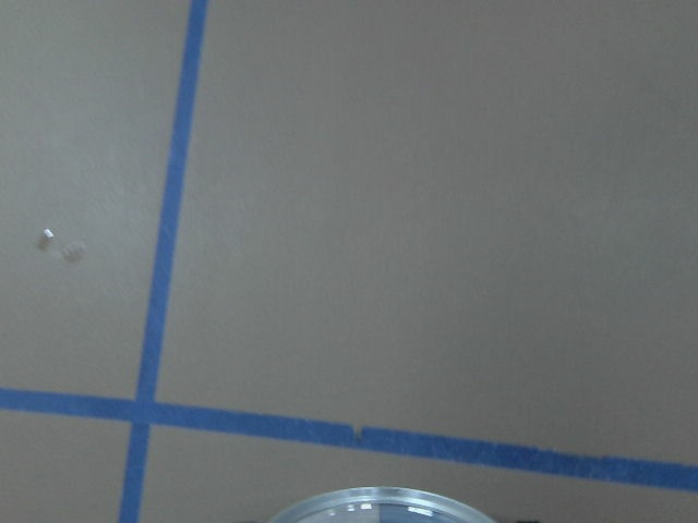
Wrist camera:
Pixel [445, 420] appears at a camera distance of 21.9 centimetres.
The segment joining pixel [109, 267] and pixel [140, 489] has a length of 10.8 centimetres.
Looking through the camera, pixel [618, 167] is about 22.7 centimetres away.
The photo places pixel [109, 267] at a depth of 25.6 centimetres.
As far as I can tell, pixel [140, 489] is 23.4 centimetres from the camera.
Relative to the camera, pixel [112, 257] sits at a depth of 25.7 centimetres.
